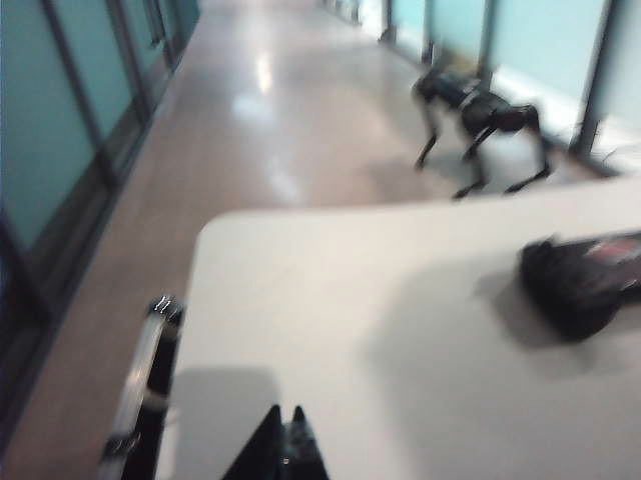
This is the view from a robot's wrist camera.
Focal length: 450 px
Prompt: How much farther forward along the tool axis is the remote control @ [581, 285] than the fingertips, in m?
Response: That'd be 0.275 m.

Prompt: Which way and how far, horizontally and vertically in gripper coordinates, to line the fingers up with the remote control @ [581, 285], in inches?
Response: The alignment correction needed for the remote control @ [581, 285] in gripper coordinates is 9.1 in to the right and 6.0 in down.

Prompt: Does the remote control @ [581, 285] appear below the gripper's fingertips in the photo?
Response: No.

